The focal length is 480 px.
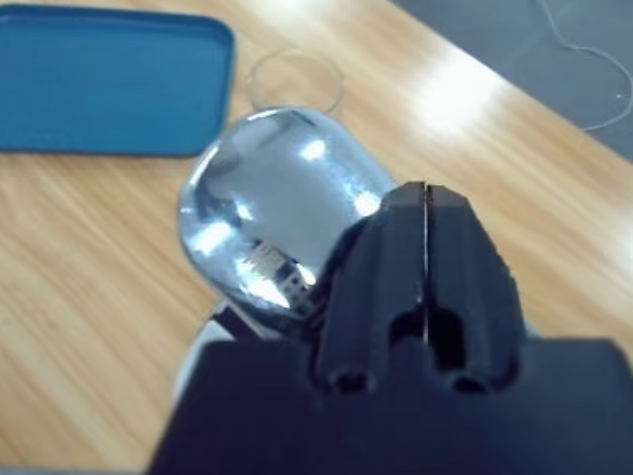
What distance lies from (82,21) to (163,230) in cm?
25.2

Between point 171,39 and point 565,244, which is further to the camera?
point 171,39

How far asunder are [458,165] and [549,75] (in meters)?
1.35

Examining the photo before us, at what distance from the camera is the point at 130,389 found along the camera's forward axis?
0.35 m

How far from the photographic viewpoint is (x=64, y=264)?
0.39 meters

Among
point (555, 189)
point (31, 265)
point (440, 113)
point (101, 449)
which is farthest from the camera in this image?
point (440, 113)

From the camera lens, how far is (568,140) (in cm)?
45.1

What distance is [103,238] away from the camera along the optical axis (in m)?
0.40

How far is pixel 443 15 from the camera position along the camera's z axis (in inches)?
64.95

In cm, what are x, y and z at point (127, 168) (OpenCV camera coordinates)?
(-15.2, -5.7, 43.3)

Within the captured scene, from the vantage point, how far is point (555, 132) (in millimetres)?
456

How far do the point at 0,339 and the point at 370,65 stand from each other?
0.38 metres

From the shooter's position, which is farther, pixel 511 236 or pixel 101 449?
pixel 511 236

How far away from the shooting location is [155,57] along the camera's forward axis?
49.0 cm

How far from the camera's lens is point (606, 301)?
14.63 inches

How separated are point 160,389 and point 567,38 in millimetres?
1811

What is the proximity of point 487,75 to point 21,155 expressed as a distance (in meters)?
0.43

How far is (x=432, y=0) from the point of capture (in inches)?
66.43

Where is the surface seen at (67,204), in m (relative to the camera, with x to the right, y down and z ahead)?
(-0.190, -0.026, 0.418)

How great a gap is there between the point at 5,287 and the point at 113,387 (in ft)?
0.36

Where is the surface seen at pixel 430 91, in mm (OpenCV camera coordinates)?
(115, -149, 480)

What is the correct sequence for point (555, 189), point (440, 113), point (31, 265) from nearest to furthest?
point (31, 265), point (555, 189), point (440, 113)

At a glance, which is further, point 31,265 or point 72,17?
point 72,17
